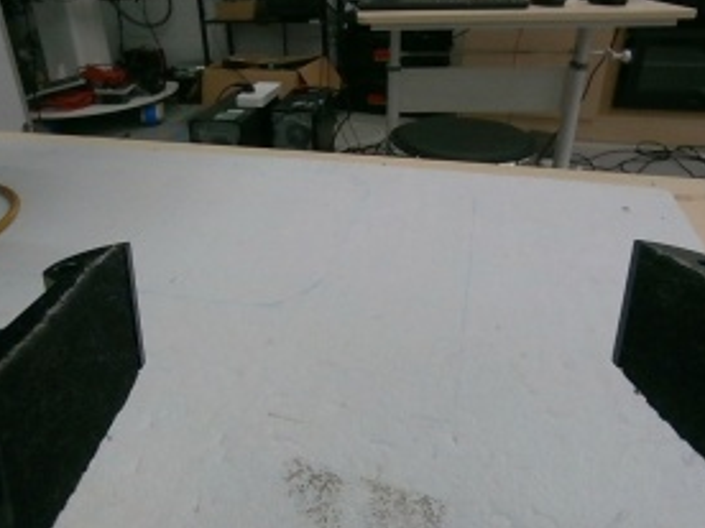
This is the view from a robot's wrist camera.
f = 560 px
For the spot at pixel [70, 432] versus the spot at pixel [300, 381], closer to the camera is the spot at pixel [70, 432].
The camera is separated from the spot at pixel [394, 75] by 1735 mm.
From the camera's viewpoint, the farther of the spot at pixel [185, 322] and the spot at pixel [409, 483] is the spot at pixel [185, 322].
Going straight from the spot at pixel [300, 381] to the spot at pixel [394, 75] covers 1649 mm.
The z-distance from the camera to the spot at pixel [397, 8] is 1421 mm.
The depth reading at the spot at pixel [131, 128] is 2713 mm.
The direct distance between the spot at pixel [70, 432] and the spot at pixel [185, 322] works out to 187 mm.
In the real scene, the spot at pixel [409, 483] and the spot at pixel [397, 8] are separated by 1443 mm, point to point.
